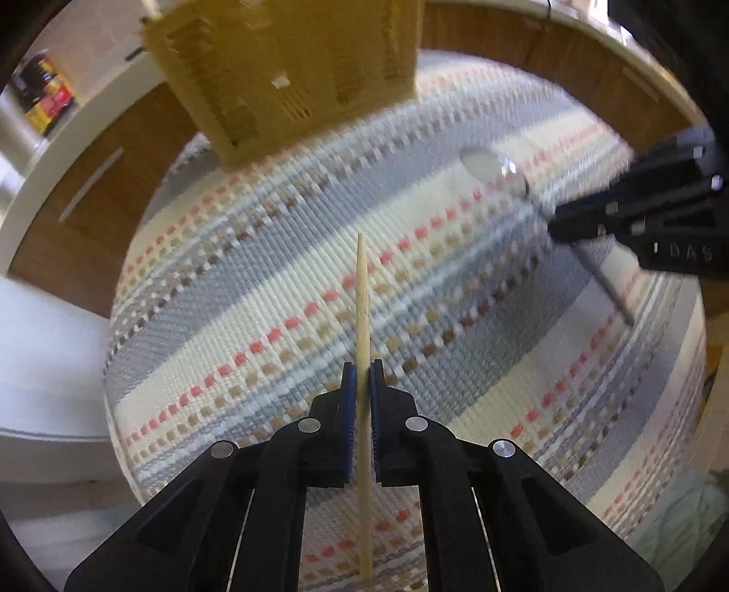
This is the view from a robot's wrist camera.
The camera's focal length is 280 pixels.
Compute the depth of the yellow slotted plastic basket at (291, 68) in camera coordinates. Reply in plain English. 0.114m from the camera.
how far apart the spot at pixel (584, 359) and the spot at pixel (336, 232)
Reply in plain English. roughly 0.173m
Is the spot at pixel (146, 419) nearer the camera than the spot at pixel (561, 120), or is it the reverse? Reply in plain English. The nearer one is the spot at pixel (146, 419).
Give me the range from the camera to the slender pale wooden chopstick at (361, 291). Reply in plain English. Roughly 0.143m from the viewpoint.
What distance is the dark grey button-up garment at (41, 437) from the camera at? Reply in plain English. I'd need a view that shows the dark grey button-up garment, and this one doesn't.
